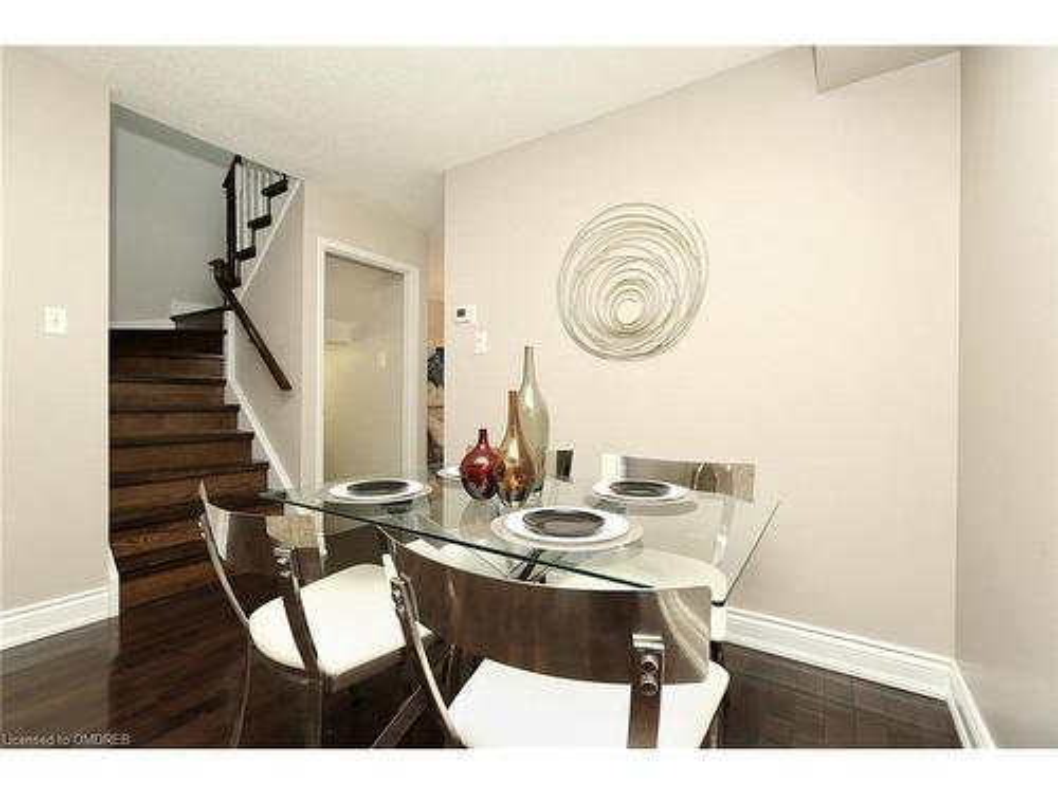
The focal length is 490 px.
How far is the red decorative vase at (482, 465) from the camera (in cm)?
134.1
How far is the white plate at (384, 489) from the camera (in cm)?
142.6
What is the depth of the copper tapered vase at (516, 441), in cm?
132.7
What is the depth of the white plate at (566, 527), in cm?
105.8
